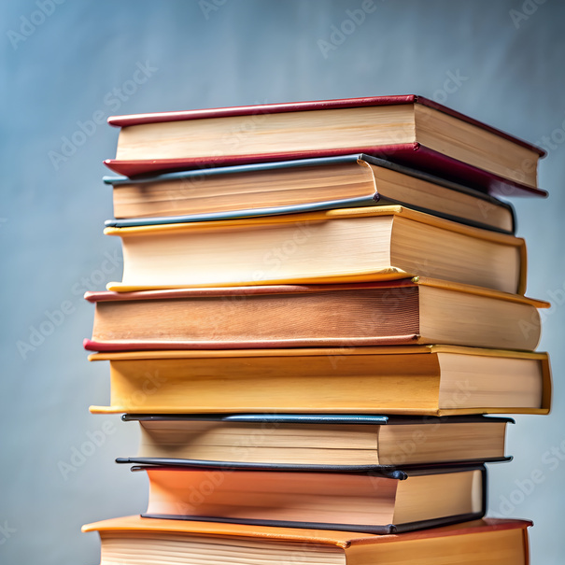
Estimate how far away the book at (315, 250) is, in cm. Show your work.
Opposite edges: (121, 247), (525, 252)
True span: about 21.4 cm
Span in the image = sqrt((525 - 121)^2 + (252 - 247)^2) = 404 px
Focal length: about 2870 px
Depth = focal length * true span / span in the image = 2870 * 21.4 / 404 = 152.0 cm
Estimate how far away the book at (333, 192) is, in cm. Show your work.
Opposite edges: (113, 194), (508, 202)
True span: about 20.9 cm
Span in the image = sqrt((508 - 113)^2 + (202 - 194)^2) = 395 px
Depth = focal length * true span / span in the image = 2870 * 20.9 / 395 = 151.9 cm
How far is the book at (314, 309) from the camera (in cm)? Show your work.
Opposite edges: (95, 314), (538, 314)
True span: about 23.4 cm
Span in the image = 538 - 95 = 443 px
Depth = focal length * true span / span in the image = 2870 * 23.4 / 443 = 151.6 cm
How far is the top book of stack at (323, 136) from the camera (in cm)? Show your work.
Opposite edges: (109, 125), (543, 150)
True span: about 23.0 cm
Span in the image = sqrt((543 - 109)^2 + (150 - 125)^2) = 435 px
Depth = focal length * true span / span in the image = 2870 * 23.0 / 435 = 151.7 cm
